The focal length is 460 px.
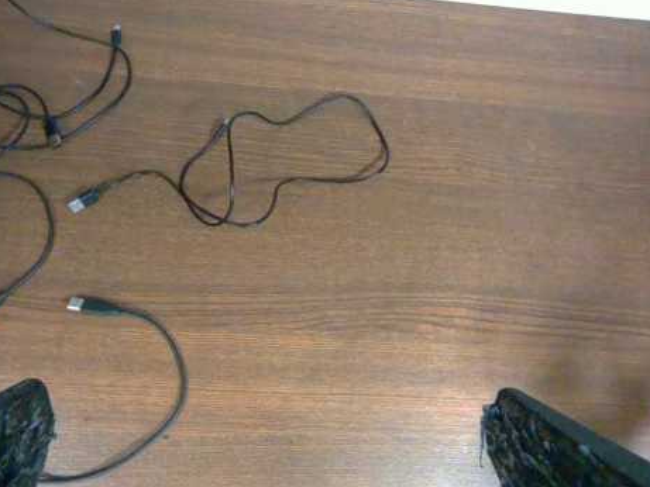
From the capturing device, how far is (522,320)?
0.51 m

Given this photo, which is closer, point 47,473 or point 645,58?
point 47,473

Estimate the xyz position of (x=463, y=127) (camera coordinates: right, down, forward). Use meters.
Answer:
(0.161, -0.137, 0.557)

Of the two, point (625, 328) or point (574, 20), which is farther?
point (574, 20)

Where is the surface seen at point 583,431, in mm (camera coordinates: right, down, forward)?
(42, 31, 78)

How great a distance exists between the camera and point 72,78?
1.581 feet

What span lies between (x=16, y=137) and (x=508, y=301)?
546 mm

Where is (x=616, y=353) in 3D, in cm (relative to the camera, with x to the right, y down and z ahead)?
(31.0, 11.9, 51.7)

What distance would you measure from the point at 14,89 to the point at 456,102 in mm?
503

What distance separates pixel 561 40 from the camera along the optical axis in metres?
0.62

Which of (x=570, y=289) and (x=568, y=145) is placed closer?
(x=570, y=289)

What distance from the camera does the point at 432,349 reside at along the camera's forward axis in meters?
0.48

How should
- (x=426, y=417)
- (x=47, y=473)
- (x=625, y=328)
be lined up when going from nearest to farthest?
(x=47, y=473) → (x=426, y=417) → (x=625, y=328)

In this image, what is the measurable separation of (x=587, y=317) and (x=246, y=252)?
0.38 metres

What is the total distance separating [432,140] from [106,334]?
41.1cm

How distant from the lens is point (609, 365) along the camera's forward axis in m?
0.51

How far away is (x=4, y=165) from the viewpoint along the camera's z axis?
443mm

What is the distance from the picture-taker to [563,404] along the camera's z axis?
49.1 cm

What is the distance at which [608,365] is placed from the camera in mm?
512

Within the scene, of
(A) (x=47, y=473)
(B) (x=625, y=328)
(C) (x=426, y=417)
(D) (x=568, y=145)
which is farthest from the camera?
(D) (x=568, y=145)

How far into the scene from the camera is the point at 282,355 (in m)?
0.45

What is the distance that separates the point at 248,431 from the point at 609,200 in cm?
48.5

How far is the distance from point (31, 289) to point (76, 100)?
21.0cm
